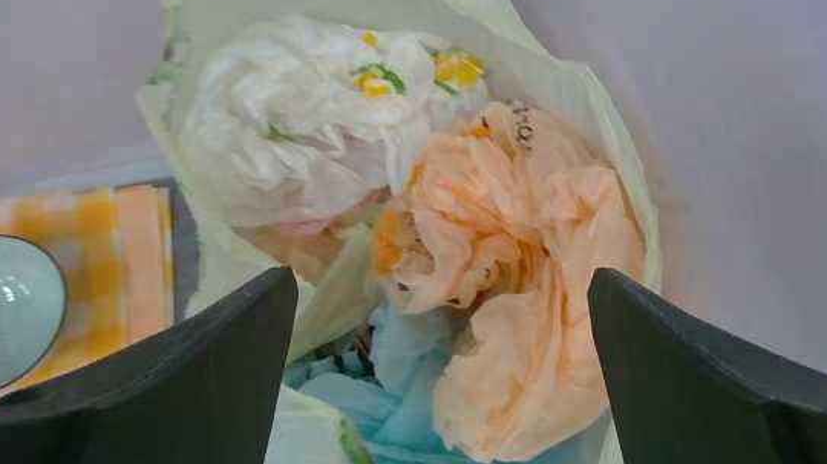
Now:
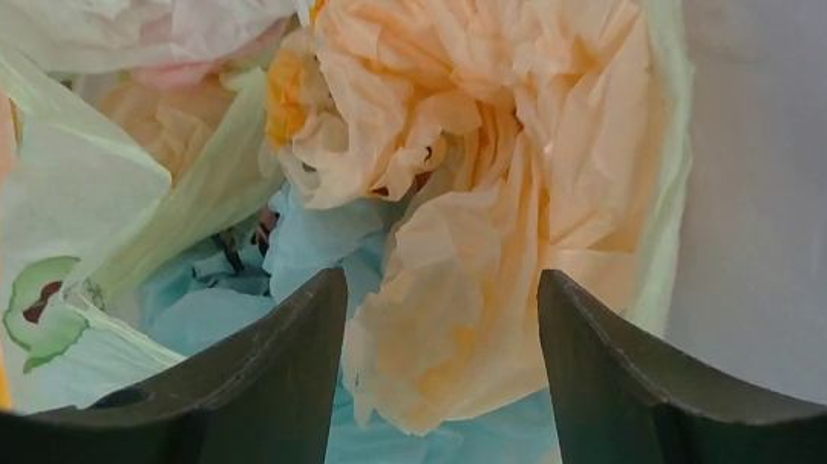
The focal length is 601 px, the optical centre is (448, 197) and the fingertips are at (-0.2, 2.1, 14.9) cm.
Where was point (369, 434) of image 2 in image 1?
out of view
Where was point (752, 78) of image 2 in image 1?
[686, 218]
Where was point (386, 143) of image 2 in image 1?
[460, 266]
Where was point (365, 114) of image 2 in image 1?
[445, 248]
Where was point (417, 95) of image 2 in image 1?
[478, 237]
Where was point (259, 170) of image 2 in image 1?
[363, 293]
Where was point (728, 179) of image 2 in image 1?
[684, 284]
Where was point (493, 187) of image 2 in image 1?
[531, 292]
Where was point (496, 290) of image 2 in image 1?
[535, 357]
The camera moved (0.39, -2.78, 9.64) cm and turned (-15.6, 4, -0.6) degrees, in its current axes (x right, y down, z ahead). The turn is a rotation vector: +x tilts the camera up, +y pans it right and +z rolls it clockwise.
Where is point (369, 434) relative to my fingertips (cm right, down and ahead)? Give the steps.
Same point in image 1: out of view, so can't triangulate
Estimated depth ≈ 19.1 cm
Right of the camera = (x − centre x) × depth / focal length = (369 − 448) × 19.1 / 601 = -2.5 cm
Down from the camera = (y − centre y) × depth / focal length = (434 − 197) × 19.1 / 601 = 7.5 cm
Offset = (right, down, depth) − fingertips = (-2.5, 7.5, 19.1) − (-0.2, 2.1, 14.9) = (-2.3, 5.4, 4.2) cm
Would the fingertips close on that exact spot? no
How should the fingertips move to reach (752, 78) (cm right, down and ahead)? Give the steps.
Same point in image 1: (686, 218)
Lens distortion: small
Corrected for the turn = (686, 218) rotated by (15.6, -4, 0.6) degrees = (645, 55)
Parallax in x = 645 − 752 = -107 px
Pixels from centre = 645 − 448 = 197 px
Depth = (focal length × move right − pixels from centre × move ahead) / parallax = (601 × 0.39 − 197 × 9.64) / (-107) = (234.39 − 1899.08) / (-107) = -1664.69 / (-107) = 15.6 cm
Right of the camera = (x − centre x) × depth / focal length = (752 − 448) × 15.6 / 601 = 7.9 cm
Down from the camera = (y − centre y) × depth / focal length = (78 − 197) × 15.6 / 601 = -3.1 cm
Offset = (right, down, depth) − fingertips = (7.9, -3.1, 15.6) − (-0.2, 2.1, 14.9) = (8.1, -5.2, 0.7) cm
Would the fingertips close on that exact spot? no
